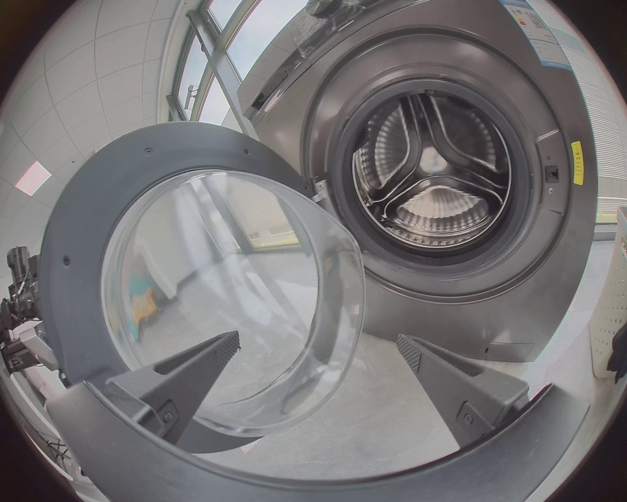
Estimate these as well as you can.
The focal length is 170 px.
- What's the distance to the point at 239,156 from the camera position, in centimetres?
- 20.0 cm
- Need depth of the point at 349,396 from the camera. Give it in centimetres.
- 39.1 cm
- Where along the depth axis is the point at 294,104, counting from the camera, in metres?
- 0.244 m
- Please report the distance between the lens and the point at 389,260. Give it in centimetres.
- 32.6 cm
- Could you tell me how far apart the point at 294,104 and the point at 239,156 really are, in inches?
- 6.1 in
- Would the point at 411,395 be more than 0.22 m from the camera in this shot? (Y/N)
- Y
